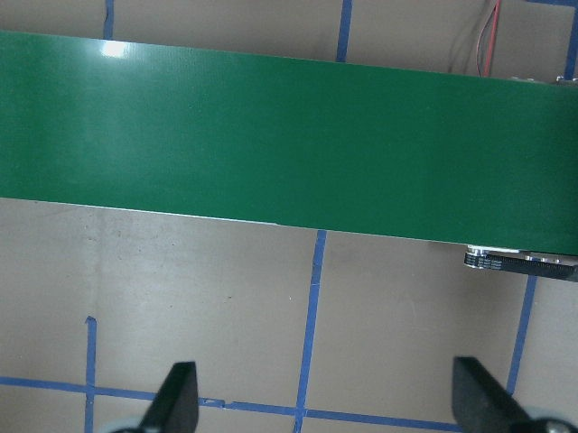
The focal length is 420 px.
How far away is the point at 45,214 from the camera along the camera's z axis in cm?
45.9

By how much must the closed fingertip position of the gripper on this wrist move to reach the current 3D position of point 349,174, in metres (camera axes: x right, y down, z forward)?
(0.041, -0.095, 0.216)

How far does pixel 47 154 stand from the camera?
0.377 m

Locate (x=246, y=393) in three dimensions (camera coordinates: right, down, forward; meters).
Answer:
(-0.052, 0.205, 0.486)

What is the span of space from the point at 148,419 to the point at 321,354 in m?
0.389

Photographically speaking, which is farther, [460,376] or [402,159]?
[402,159]

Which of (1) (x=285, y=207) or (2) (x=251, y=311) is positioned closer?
(1) (x=285, y=207)

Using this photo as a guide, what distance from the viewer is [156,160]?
377 millimetres

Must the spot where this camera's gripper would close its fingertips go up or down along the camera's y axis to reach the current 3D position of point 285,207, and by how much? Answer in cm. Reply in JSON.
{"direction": "up", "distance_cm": 6.6}

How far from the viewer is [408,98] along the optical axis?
367mm

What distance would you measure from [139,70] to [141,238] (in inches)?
7.16

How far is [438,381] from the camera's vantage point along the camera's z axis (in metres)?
0.481

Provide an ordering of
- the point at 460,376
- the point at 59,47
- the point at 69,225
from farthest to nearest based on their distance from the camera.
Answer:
the point at 69,225 → the point at 59,47 → the point at 460,376

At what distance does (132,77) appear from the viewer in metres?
0.368

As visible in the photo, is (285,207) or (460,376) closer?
(460,376)

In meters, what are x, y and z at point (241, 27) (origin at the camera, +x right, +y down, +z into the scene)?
(-0.050, -0.194, 0.429)

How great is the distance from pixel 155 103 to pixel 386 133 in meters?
0.206

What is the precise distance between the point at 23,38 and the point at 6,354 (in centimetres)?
35.1

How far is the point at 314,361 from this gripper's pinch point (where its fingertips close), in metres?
0.337

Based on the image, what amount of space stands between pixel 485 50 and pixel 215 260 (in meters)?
0.360

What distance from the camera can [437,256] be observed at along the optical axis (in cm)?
46.0

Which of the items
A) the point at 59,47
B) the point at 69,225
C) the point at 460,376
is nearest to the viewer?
the point at 460,376

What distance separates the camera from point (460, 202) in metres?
0.379

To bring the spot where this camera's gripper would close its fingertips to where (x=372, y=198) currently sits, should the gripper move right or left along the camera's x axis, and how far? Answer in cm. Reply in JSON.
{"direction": "right", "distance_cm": 6.2}

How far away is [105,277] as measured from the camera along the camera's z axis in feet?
1.537

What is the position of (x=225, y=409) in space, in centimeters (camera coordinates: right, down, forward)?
(-7.6, 22.5, 48.9)

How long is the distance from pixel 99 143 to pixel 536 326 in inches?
19.43
